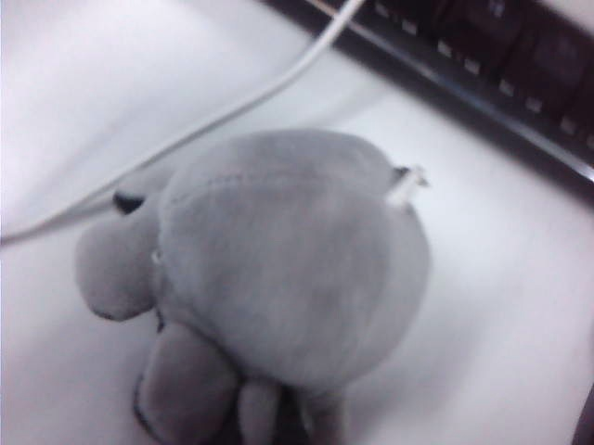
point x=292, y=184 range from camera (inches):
2.9
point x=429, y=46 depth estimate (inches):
5.3
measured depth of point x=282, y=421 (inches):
3.2
